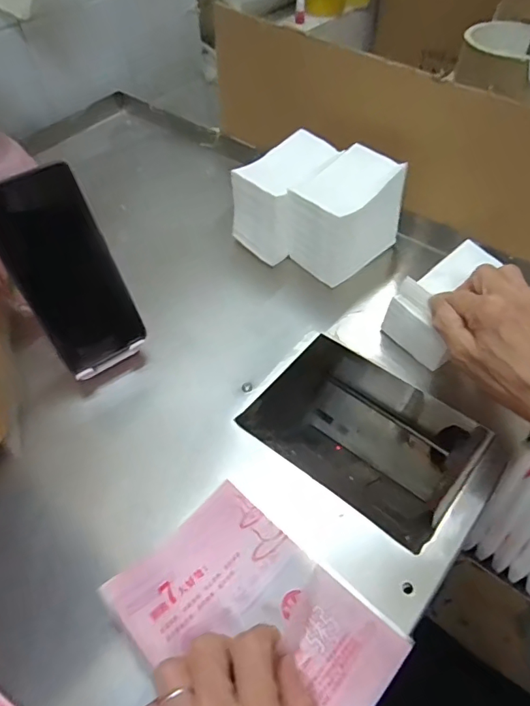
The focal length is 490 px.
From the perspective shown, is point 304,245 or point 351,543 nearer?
point 351,543

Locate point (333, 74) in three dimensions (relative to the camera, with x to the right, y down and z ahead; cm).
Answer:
(7.0, -28.2, 49.1)

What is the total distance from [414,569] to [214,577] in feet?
0.448

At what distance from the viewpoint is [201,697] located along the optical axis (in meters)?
0.256

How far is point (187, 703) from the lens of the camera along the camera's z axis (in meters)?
0.257

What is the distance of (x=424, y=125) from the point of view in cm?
46.2

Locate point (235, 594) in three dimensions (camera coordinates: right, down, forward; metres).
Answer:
(-0.019, 0.161, 0.324)

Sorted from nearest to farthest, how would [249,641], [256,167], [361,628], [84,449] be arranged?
[249,641]
[361,628]
[84,449]
[256,167]

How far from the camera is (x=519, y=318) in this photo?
33.8 cm

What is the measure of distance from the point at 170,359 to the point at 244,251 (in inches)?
6.05

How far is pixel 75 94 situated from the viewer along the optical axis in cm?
72.1

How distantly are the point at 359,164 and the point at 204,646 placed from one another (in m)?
0.426

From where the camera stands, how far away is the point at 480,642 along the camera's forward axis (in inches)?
36.30

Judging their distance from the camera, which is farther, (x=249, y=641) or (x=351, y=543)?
(x=351, y=543)

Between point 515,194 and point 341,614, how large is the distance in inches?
15.43

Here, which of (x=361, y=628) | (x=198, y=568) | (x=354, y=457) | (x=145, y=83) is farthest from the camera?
(x=145, y=83)

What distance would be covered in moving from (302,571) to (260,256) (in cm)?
32.5

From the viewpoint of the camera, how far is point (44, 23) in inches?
25.91

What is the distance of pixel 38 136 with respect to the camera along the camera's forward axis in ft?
2.266

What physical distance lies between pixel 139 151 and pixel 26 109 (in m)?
0.164

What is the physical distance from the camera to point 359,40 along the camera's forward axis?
1103 mm

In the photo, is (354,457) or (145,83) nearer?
(354,457)

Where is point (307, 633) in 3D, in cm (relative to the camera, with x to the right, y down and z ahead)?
(2.7, 17.7, 30.7)
